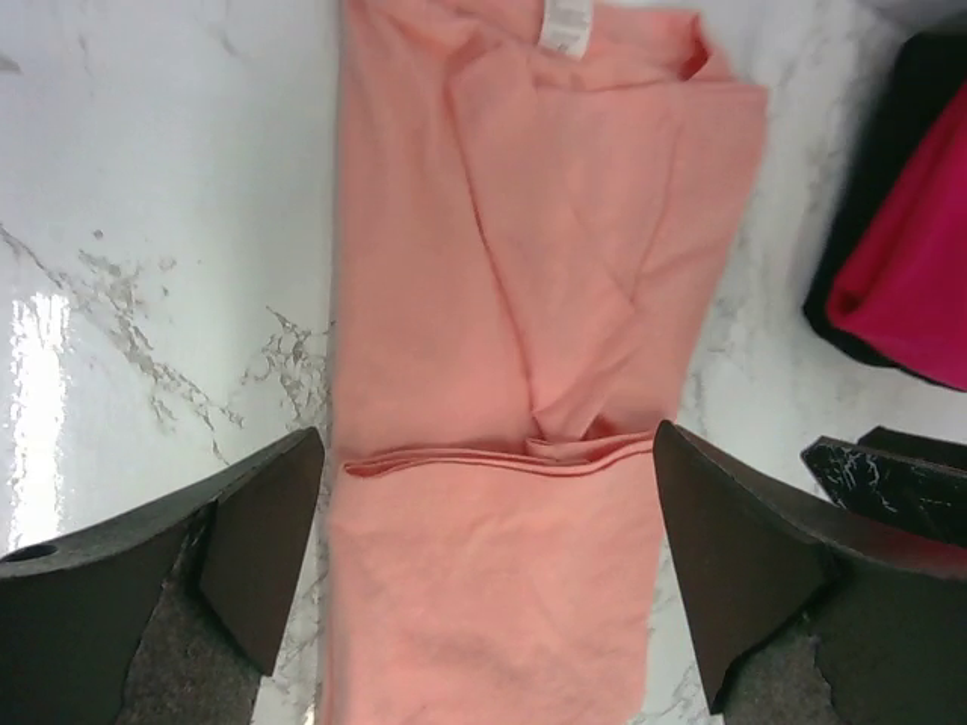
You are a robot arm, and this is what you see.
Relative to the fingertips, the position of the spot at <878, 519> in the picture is lower.
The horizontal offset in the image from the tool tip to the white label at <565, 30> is 40 millimetres right.
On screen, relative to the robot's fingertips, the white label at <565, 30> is higher.
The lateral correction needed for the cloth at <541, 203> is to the right.
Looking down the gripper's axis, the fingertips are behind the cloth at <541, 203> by 184 millimetres.
